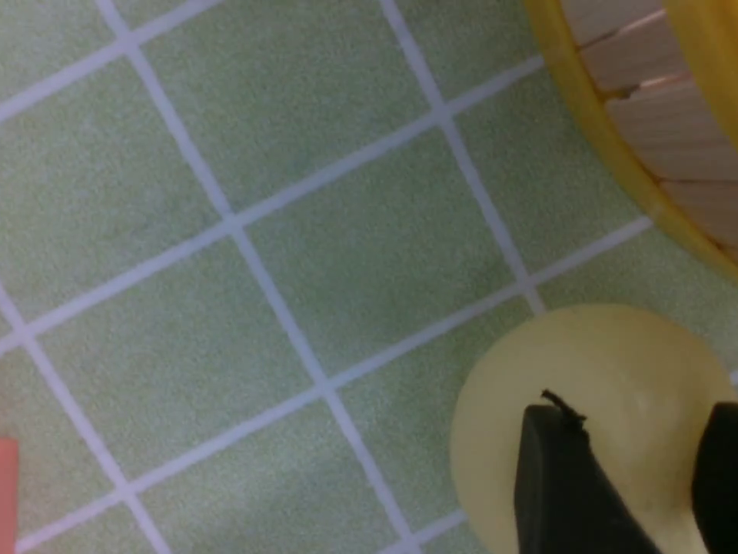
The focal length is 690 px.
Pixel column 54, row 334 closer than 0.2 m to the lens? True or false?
true
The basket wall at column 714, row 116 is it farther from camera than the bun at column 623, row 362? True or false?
false
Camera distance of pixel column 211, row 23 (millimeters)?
That's 134 mm.
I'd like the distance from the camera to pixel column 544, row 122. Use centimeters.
14.1 cm.
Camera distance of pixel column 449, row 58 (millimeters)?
It's about 138 mm away.
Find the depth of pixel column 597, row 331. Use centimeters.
About 11.8 cm from the camera.
